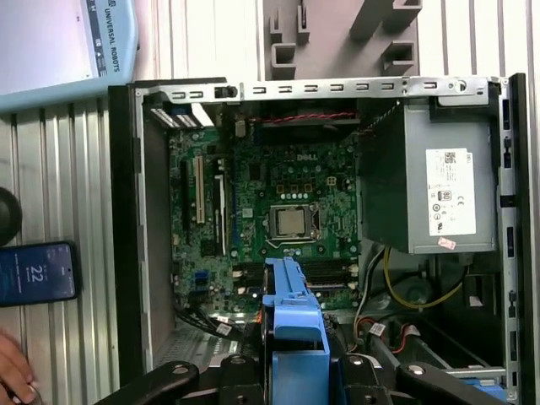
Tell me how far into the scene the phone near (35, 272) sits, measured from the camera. ~44.0 cm
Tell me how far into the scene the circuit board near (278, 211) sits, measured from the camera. ~43.3 cm
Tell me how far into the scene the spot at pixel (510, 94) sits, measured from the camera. ~28.9 cm
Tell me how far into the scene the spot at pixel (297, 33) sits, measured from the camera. ~43.3 cm
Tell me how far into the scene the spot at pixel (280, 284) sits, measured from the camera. ~17.3 cm
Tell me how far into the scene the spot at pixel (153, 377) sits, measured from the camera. ~10.2 cm
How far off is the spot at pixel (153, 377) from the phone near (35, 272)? ~43.6 cm
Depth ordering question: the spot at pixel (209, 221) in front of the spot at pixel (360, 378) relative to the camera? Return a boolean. false
